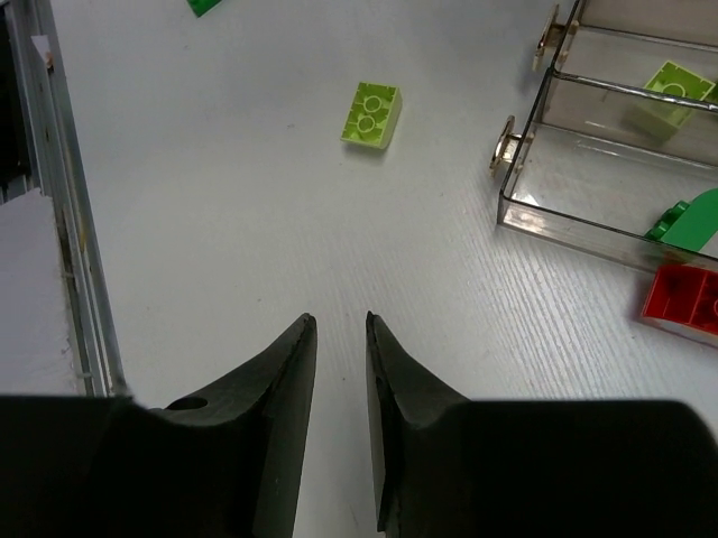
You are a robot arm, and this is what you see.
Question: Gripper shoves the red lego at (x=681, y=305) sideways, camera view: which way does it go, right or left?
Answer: right

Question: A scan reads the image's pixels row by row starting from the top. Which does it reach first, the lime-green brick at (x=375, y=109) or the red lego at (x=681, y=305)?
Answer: the lime-green brick

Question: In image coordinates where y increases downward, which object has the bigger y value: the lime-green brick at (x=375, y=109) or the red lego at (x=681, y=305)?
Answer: the red lego

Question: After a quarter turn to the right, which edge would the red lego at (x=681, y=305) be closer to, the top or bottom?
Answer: bottom

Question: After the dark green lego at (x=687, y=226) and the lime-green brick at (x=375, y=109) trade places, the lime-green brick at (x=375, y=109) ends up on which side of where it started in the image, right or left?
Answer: right

